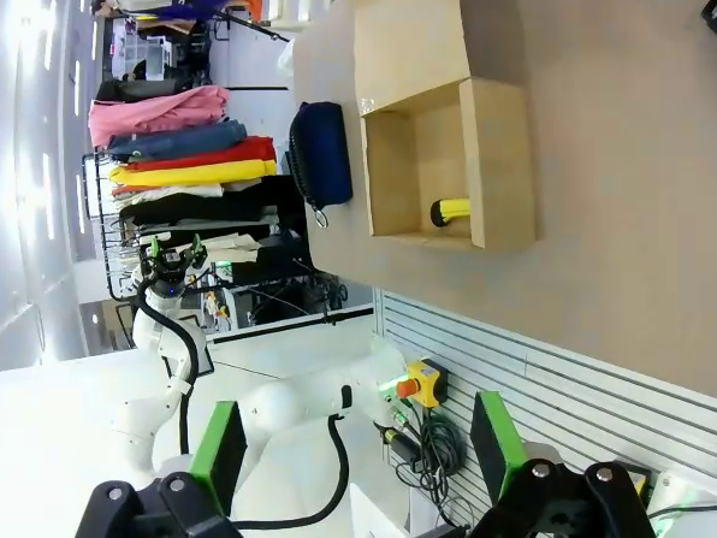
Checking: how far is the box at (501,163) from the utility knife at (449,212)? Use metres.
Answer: I get 0.153 m.
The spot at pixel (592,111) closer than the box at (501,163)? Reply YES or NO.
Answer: YES
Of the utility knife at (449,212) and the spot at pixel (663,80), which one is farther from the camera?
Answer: the utility knife at (449,212)
